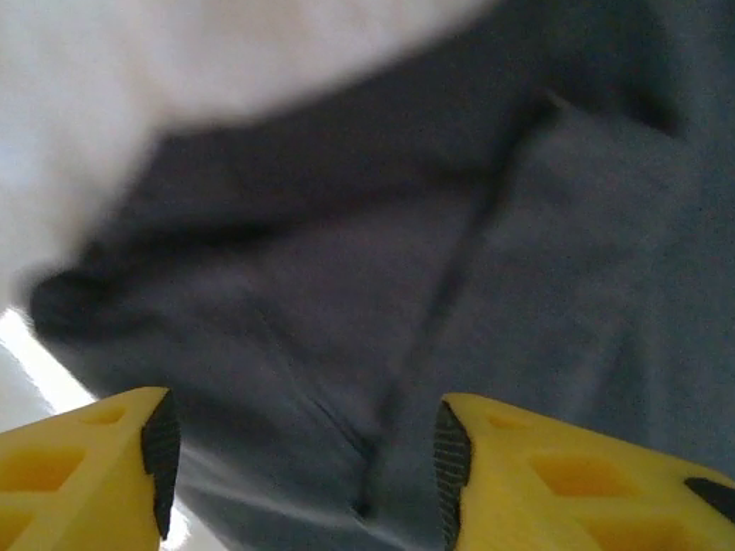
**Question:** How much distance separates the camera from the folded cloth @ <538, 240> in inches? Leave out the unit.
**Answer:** 8

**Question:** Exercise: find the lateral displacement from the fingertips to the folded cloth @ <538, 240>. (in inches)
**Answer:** right 3

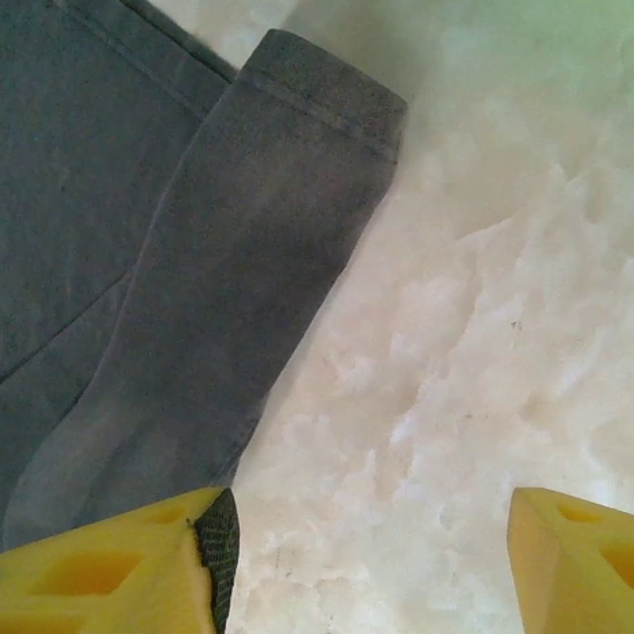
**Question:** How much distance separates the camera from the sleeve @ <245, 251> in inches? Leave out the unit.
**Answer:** 9

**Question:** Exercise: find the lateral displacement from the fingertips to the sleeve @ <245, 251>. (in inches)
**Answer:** left 2

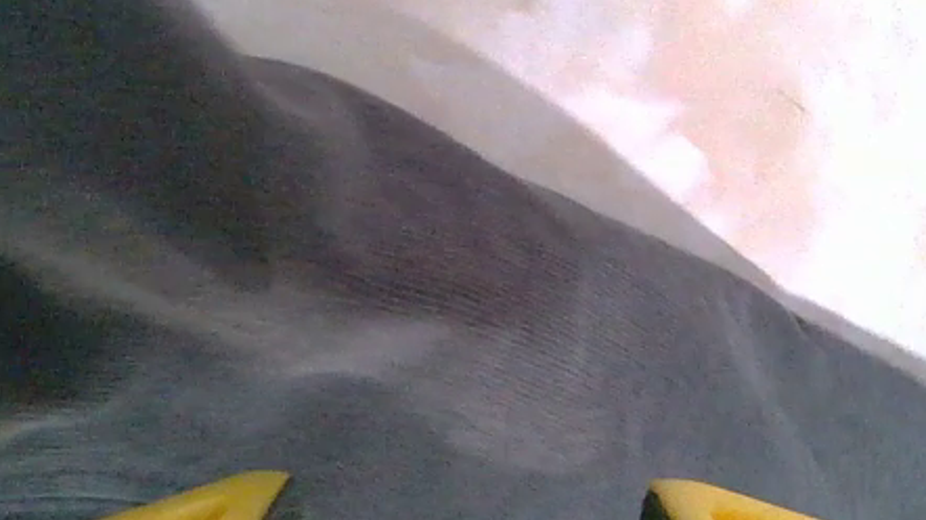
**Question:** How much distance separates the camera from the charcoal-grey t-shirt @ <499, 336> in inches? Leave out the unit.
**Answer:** 5

